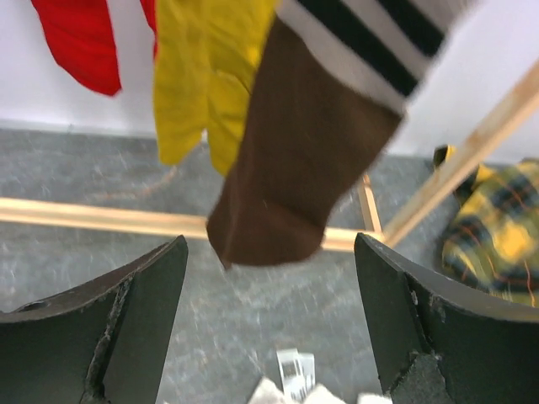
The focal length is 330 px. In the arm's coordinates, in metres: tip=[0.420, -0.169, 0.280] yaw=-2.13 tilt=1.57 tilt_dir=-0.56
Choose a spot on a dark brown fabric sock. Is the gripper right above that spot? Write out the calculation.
Dark brown fabric sock: pixel (315, 134)
Where the gripper would land: (221, 375)
Gap right in the picture: about 0.016 m
Gap up in the picture: about 0.046 m
Picture right, in the arm's axes = (cos(yaw), sin(yaw)) = (cos(-2.13), sin(-2.13)) = (-0.531, -0.848)
Picture up, in the arm's axes = (-sin(yaw), cos(yaw)) = (0.848, -0.531)
Move = gap right * picture right + gap up * picture up = 0.016 * (-0.531, -0.848) + 0.046 * (0.848, -0.531) = (0.031, -0.038) m
New position = tip + move = (0.420, -0.169) + (0.031, -0.038) = (0.451, -0.207) m
Length of the move = sqrt(0.031^2 + (-0.038)^2) = 0.049 m
Lined up (within 0.02 m)? 0.049 >= 0.02, so no
